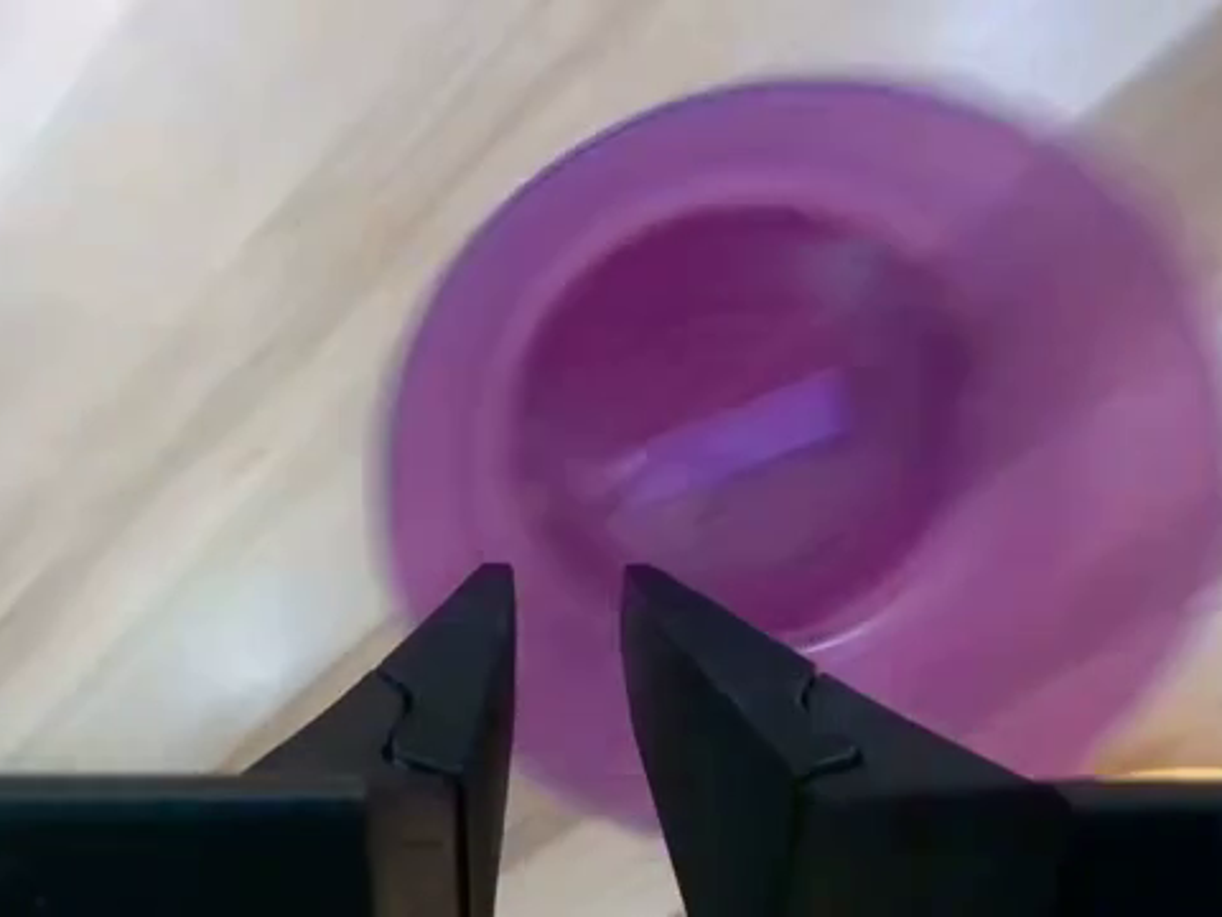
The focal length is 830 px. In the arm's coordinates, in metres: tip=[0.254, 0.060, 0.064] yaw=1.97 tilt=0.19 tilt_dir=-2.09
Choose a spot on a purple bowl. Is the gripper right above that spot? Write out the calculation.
Purple bowl: pixel (808, 368)
Going straight down, the gripper lands at: (576, 496)
Offset right in the image ≈ 0.046 m
Offset up in the image ≈ 0.028 m
Image right, in the arm's axes = (cos(yaw), sin(yaw)) = (cos(1.97), sin(1.97)) = (-0.389, 0.921)
Image up, in the arm's axes = (-sin(yaw), cos(yaw)) = (-0.921, -0.389)
Move = offset right × image right + offset up × image up = 0.046 × (-0.389, 0.921) + 0.028 × (-0.921, -0.389) = (-0.044, 0.031) m
Goal = tip + move = (0.254, 0.060) + (-0.044, 0.031) = (0.210, 0.091) m
Distance to move = √((-0.044)² + 0.031²) = 0.054 m
Lined up (within 0.02 m)? 0.054 ≥ 0.02, so no
